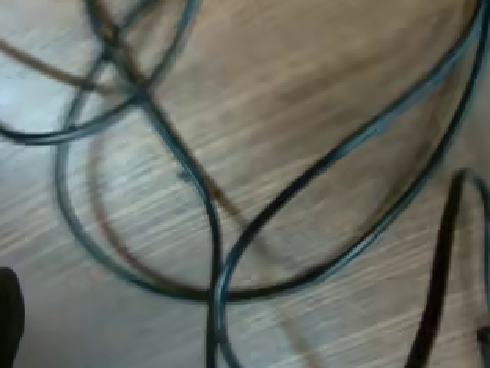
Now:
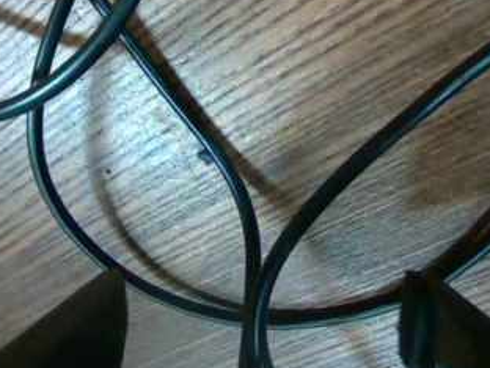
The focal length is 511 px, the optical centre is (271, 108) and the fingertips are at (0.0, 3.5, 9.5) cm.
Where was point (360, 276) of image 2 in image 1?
[283, 266]
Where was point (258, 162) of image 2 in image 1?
[219, 184]
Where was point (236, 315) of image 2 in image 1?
[193, 297]
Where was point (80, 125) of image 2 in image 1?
[87, 151]
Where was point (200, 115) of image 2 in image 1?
[180, 150]
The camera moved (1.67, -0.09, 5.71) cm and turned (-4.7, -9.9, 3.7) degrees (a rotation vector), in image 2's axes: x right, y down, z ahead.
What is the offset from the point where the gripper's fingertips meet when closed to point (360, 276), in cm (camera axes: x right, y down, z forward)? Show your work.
In image 1: (283, 266)
Lens distortion: small
Without the rotation = (283, 266) rotated by (4.7, 9.9, -3.7) degrees = (380, 220)
Parallax in y = 220 - 276 = -56 px
Pixels from centre = 220 - 108 = 112 px
Depth = (focal length * move down - pixels from centre * move ahead) / parallax = (511 * (-0.09) - 112 * 5.71) / (-56) = (-45.99 - 639.52) / (-56) = -685.51 / (-56) = 12.2 cm
Right of the camera = (x - centre x) * depth / focal length = (360 - 271) * 12.2 / 511 = 2.1 cm
Down from the camera = (y - centre y) * depth / focal length = (276 - 108) * 12.2 / 511 = 4.0 cm
From the fingertips = (right, down, depth) - fingertips = (2.1, 4.0, 12.2) - (0.0, 3.5, 9.5) = (2.1, 0.5, 2.7) cm
Between the fingers? no
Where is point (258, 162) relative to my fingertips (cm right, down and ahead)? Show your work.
In image 1: (219, 184)
Lens distortion: small
Without the rotation = (219, 184) rotated by (4.7, 9.9, -3.7) degrees = (311, 142)
Parallax in x = 311 - 258 = 53 px
Pixels from centre = 311 - 271 = 40 px
Depth = (focal length * move right - pixels from centre * move ahead) / parallax = (511 * 1.67 - 40 * 5.71) / 53 = (853.37 - 228.4) / 53 = 624.97 / 53 = 11.8 cm
Right of the camera = (x - centre x) * depth / focal length = (258 - 271) * 11.8 / 511 = -0.3 cm
Down from the camera = (y - centre y) * depth / focal length = (162 - 108) * 11.8 / 511 = 1.2 cm
From the fingertips = (right, down, depth) - fingertips = (-0.3, 1.2, 11.8) - (0.0, 3.5, 9.5) = (-0.3, -2.3, 2.3) cm
Between the fingers? no
